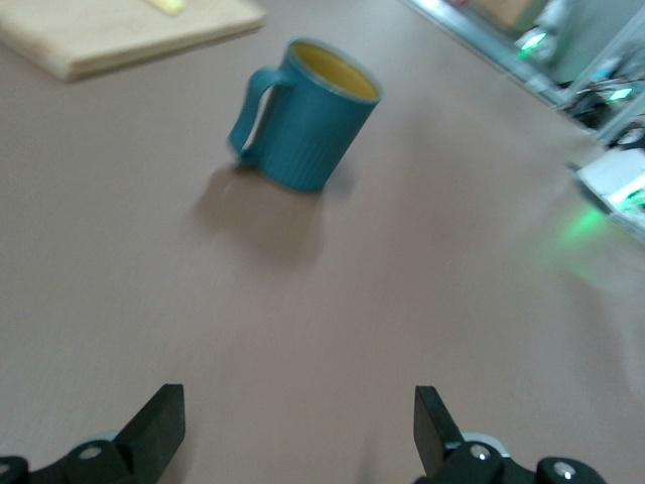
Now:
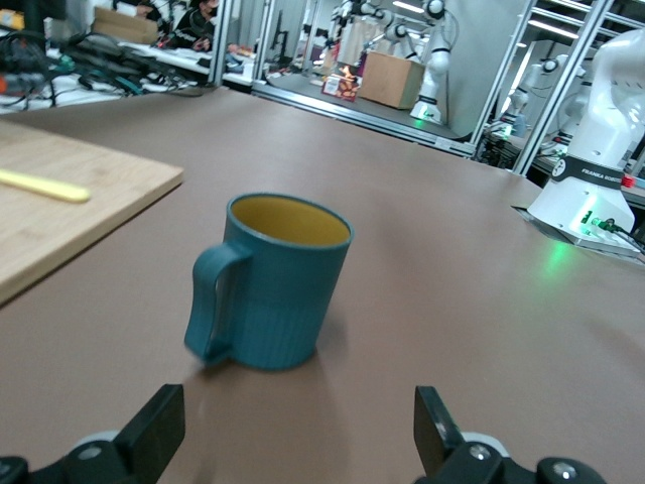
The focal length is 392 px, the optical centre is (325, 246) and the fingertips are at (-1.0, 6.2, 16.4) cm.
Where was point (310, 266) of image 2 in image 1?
[337, 108]
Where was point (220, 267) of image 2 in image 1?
[268, 83]
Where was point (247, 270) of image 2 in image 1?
[288, 96]
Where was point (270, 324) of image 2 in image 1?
[294, 147]
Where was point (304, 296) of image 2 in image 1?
[325, 135]
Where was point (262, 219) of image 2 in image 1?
[312, 60]
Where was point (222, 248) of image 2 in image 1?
[274, 70]
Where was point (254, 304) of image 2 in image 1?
[286, 127]
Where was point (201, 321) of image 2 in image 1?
[243, 125]
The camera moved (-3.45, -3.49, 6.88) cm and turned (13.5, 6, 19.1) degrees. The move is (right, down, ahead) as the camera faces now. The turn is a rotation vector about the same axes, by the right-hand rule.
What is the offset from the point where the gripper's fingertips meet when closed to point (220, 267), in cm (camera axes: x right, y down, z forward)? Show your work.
Match in image 1: (268, 83)
Lens distortion: small
Corrected for the turn = (268, 83) rotated by (-13.5, -6, -19.1) degrees = (196, 212)
Parallax in y = 212 - 267 = -55 px
Pixels from centre = 212 - 246 = -34 px
Depth = (focal length × move down - pixels from centre × move ahead) / parallax = (392 × (-3.49) - (-34) × 6.88) / (-55) = (-1368.08 - (-233.92)) / (-55) = -1134.16 / (-55) = 20.6 cm
Right of the camera = (x - centre x) × depth / focal length = (220 - 325) × 20.6 / 392 = -5.5 cm
Down from the camera = (y - centre y) × depth / focal length = (267 - 246) × 20.6 / 392 = 1.1 cm
Offset = (right, down, depth) - fingertips = (-5.5, 1.1, 20.6) - (-1.0, 6.2, 16.4) = (-4.5, -5.1, 4.2) cm
Would the fingertips close on that exact spot? no
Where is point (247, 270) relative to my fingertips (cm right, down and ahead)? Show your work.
Match in image 1: (288, 96)
Lens distortion: small
Corrected for the turn = (288, 96) rotated by (-13.5, -6, -19.1) degrees = (219, 217)
Parallax in y = 217 - 270 = -53 px
Pixels from centre = 217 - 246 = -29 px
Depth = (focal length × move down - pixels from centre × move ahead) / parallax = (392 × (-3.49) - (-29) × 6.88) / (-53) = (-1368.08 - (-199.52)) / (-53) = -1168.56 / (-53) = 22.0 cm
Right of the camera = (x - centre x) × depth / focal length = (247 - 325) × 22.0 / 392 = -4.4 cm
Down from the camera = (y - centre y) × depth / focal length = (270 - 246) × 22.0 / 392 = 1.3 cm
Offset = (right, down, depth) - fingertips = (-4.4, 1.3, 22.0) - (-1.0, 6.2, 16.4) = (-3.4, -4.9, 5.6) cm
Would the fingertips close on that exact spot? no
